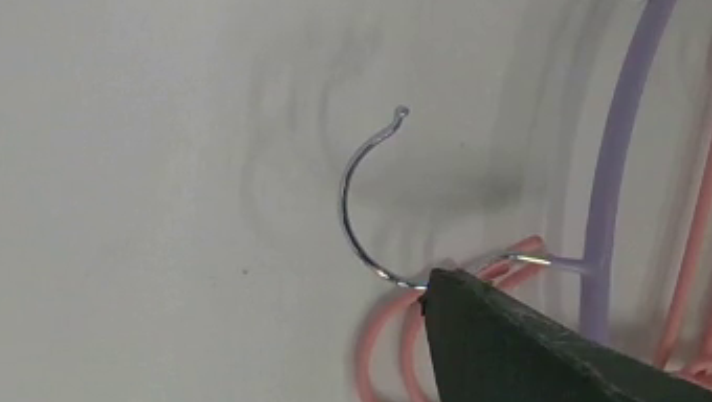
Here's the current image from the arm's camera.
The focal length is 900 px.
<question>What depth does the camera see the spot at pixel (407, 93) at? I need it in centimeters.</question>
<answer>33 centimeters.</answer>
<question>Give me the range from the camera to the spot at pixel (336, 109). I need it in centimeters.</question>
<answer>32 centimeters.</answer>
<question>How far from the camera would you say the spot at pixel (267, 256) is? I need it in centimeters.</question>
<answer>31 centimeters.</answer>
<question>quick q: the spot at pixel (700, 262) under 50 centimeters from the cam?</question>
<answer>Yep.</answer>
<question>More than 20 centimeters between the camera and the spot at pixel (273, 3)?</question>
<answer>Yep.</answer>
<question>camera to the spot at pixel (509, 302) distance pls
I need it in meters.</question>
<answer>0.13 meters.</answer>
